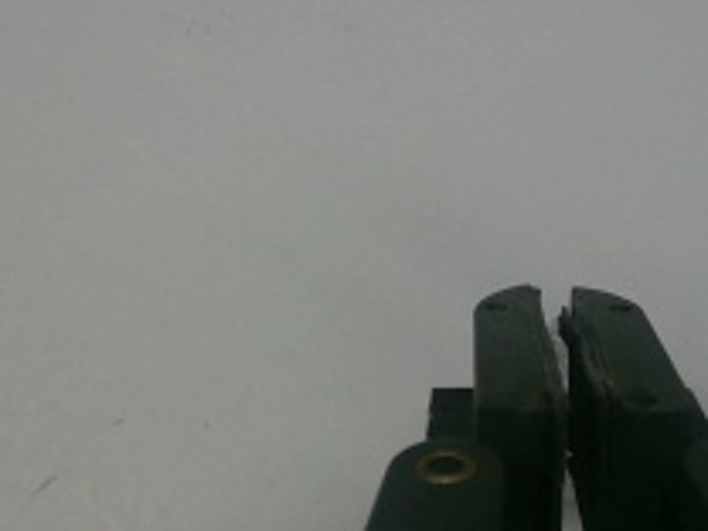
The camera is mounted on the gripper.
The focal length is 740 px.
Depth-wise, which is further back, pixel x=539, y=154 or pixel x=154, y=485? -> pixel x=539, y=154
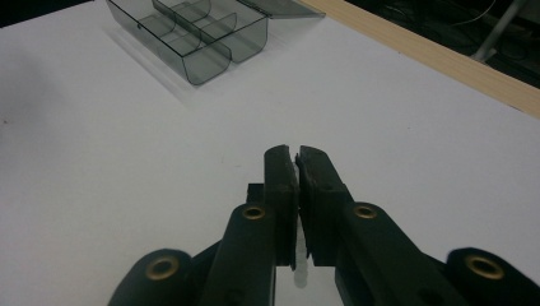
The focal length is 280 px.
Depth-wise, which is further back, pixel x=83, y=54 or pixel x=367, y=145? -> pixel x=83, y=54
